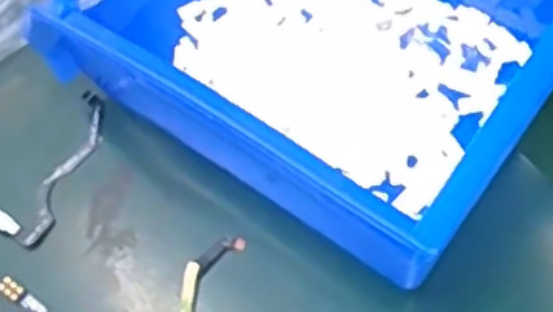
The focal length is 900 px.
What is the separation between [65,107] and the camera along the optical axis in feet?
0.96

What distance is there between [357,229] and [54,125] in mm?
108

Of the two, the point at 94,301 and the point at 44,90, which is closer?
the point at 94,301

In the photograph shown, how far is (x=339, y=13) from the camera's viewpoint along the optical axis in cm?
29.3

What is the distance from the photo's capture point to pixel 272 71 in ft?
0.95

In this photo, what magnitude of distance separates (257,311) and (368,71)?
0.271 ft

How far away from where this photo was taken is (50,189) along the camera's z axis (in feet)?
0.93

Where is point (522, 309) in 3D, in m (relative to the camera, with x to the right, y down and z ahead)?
(0.068, 0.043, 0.250)

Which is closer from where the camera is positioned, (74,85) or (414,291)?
(414,291)

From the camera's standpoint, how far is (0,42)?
0.881ft

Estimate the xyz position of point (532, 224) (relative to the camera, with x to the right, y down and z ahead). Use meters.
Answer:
(0.074, 0.020, 0.259)

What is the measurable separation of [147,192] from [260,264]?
43 mm

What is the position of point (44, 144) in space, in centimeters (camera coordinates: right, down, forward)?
(-7.5, -0.4, 28.9)

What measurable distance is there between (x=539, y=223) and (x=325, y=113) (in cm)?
7.3

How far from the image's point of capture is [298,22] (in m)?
0.29

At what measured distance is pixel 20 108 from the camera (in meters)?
0.30

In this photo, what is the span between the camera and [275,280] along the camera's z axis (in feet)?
0.86

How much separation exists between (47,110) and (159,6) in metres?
0.05

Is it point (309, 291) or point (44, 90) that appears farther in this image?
point (44, 90)

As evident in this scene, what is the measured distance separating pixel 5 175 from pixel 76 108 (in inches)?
1.22

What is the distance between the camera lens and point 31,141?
0.951 ft
